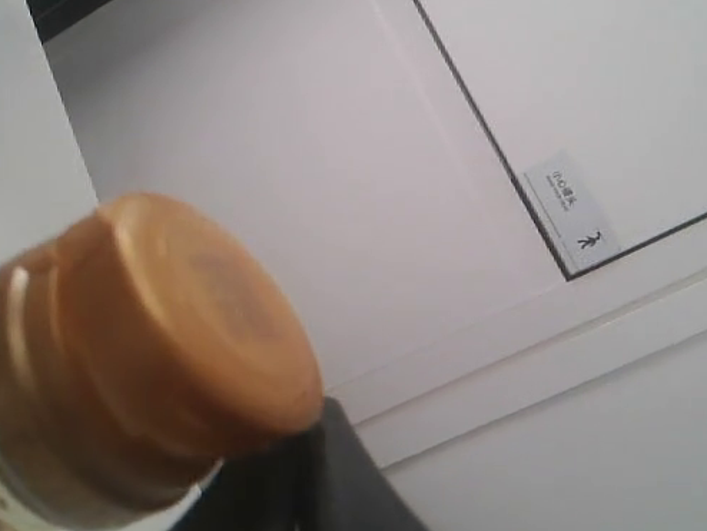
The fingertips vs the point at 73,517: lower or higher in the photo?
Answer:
higher
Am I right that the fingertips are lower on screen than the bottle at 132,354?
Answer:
yes
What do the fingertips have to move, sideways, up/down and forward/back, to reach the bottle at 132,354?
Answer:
2.0 centimetres to the left, 3.2 centimetres up and 2.6 centimetres back
